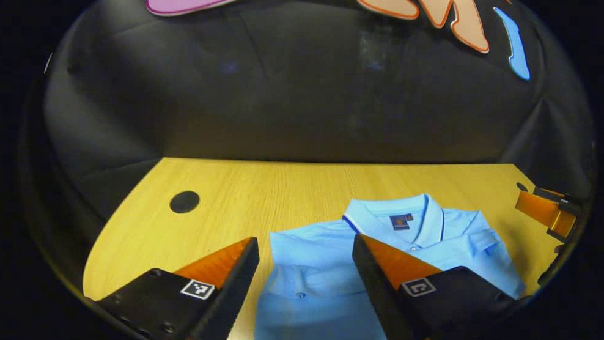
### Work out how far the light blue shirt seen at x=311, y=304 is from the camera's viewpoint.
5.8 inches

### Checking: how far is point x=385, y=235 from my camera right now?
8.5 inches

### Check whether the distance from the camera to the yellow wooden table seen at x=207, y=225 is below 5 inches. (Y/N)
N

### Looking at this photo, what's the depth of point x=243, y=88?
10.1 inches

